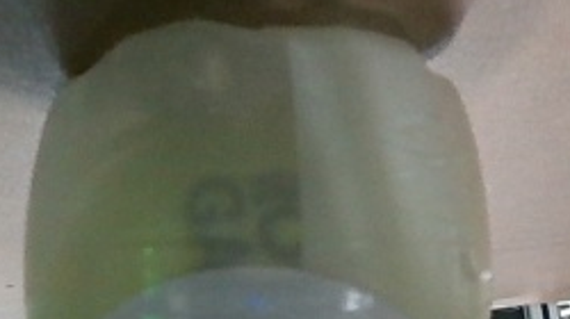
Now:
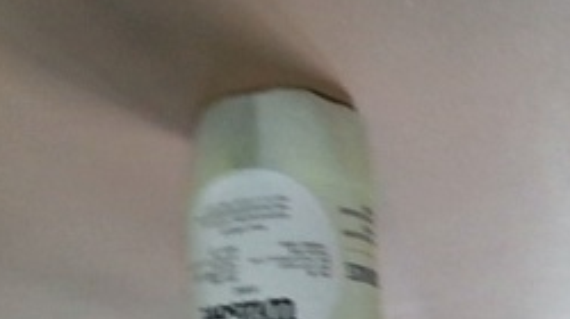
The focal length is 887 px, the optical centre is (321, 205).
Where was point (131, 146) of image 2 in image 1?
out of view
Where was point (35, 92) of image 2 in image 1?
out of view
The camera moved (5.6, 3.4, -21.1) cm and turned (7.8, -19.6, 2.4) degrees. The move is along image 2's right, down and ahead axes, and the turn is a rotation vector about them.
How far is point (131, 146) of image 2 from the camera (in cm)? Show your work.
In image 1: out of view, so can't triangulate
Depth ≈ 36.7 cm
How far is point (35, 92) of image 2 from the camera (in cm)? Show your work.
In image 1: out of view, so can't triangulate
Depth ≈ 31.7 cm
